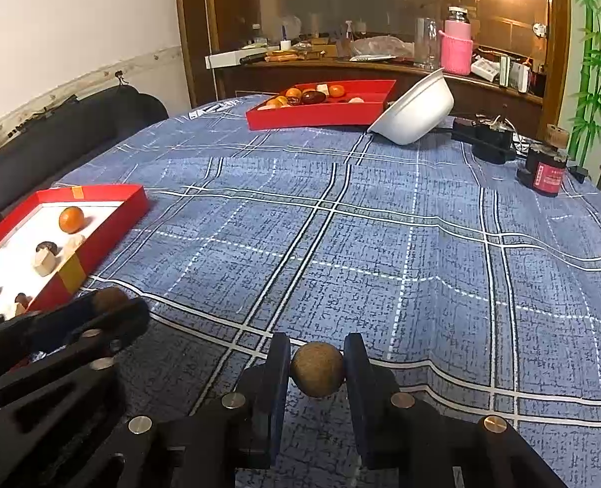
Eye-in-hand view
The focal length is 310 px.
Looking at this photo, what's the depth of the smaller tan round fruit at (317, 370), in centimetres?
10.1
I want to know how far the spot at (559, 236) is from the camera. (in centimetres)
22.5
Tell me how much more distant the spot at (84, 196) is than the spot at (307, 348). (in centimetres)
22.5
Say whether the spot at (465, 137) sits closer to the lens than the spot at (386, 236) does. (Y/N)
N
